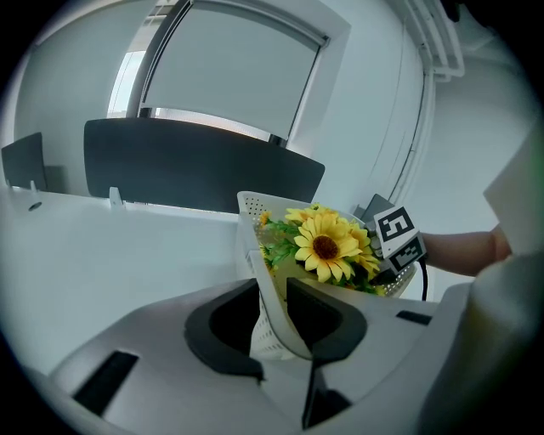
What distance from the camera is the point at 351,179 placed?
25.02 inches

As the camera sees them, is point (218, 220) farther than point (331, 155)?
No

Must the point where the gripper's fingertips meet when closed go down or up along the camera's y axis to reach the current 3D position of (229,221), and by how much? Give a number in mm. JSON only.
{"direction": "up", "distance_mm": 39}

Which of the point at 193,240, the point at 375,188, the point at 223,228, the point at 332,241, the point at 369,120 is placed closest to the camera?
the point at 332,241

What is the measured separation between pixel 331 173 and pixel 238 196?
1.709 ft

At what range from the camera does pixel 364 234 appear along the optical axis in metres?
0.191

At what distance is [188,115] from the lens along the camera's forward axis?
17.17 inches

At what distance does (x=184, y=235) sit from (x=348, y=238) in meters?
0.348

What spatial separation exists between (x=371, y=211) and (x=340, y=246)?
0.723 metres

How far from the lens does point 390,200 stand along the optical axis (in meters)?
0.931

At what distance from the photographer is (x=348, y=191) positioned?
67.7cm

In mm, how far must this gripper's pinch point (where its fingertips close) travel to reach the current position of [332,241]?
91

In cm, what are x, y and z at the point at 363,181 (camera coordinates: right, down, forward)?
(56.7, -22.0, 68.1)

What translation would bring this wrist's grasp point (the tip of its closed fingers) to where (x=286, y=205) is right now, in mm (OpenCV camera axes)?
(25, -80, 177)

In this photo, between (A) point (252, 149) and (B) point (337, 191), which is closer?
(A) point (252, 149)

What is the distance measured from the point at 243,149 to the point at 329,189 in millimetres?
478

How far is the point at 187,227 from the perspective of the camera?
0.310 meters

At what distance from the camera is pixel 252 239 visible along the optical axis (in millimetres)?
126

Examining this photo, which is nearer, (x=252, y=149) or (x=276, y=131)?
(x=252, y=149)

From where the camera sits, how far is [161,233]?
25.8 centimetres

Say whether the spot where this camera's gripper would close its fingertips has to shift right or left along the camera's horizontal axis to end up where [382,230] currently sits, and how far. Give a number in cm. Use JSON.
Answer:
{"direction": "right", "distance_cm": 17.6}

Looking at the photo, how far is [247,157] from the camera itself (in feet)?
1.071

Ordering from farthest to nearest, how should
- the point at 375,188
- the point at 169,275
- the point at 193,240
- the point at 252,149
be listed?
the point at 375,188
the point at 252,149
the point at 193,240
the point at 169,275

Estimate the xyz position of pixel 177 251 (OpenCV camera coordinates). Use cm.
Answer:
(-20.6, 7.5, 24.0)

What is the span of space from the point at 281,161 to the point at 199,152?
0.227 meters

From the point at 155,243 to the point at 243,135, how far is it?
0.334 m

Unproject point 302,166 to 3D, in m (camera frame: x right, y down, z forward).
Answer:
(0.099, -0.164, 0.391)
